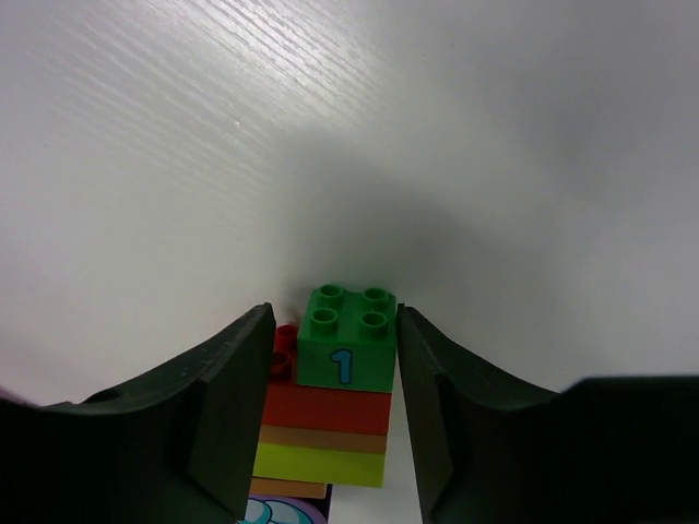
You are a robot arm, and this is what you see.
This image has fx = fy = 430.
range the green brick at pixel x=347, y=352 to the white table at pixel x=459, y=131 (mm): 76
nearest pick (the green brick at pixel x=347, y=352, point x=466, y=443): point x=466, y=443
point x=103, y=144 depth (from camera) (mm): 143
measured distance point x=652, y=103 to point x=497, y=357 (mm): 100
sensor-to-white table at pixel x=459, y=131 distance (mm): 132
farther object (point x=497, y=357 | point x=86, y=96): point x=497, y=357
